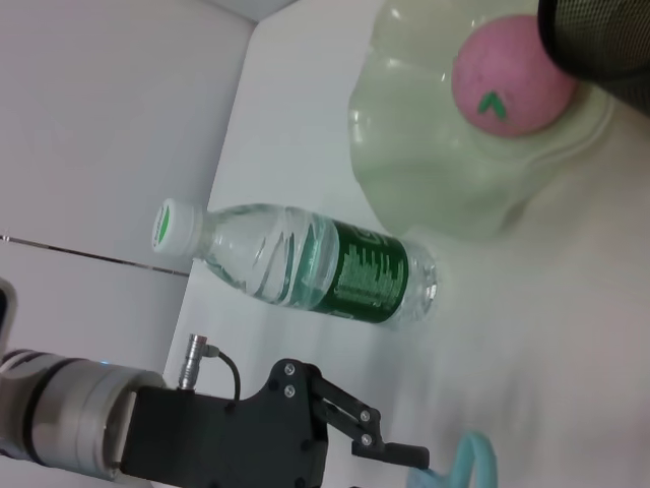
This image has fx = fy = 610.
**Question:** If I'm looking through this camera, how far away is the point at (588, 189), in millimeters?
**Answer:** 322 mm.

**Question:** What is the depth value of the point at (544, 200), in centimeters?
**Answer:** 34.4 cm.

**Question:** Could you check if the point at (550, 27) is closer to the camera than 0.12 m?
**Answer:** No.

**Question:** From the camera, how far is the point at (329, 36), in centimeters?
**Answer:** 62.1 cm.

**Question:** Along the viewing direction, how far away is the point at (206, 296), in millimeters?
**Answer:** 735 mm.

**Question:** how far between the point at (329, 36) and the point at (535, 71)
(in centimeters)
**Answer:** 34.6 cm.

